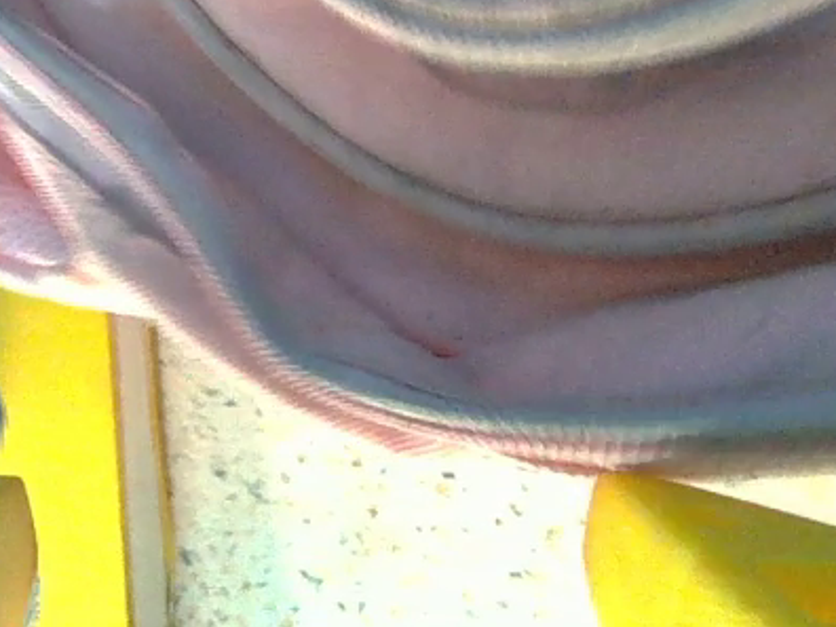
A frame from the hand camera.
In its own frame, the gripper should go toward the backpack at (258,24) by 0.8 cm to the left and 4.1 cm up.
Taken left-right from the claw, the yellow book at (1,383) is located 8.7 cm to the left.
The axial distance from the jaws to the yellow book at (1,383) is 12.2 cm.
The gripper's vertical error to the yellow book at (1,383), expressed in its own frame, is 7.6 cm down.
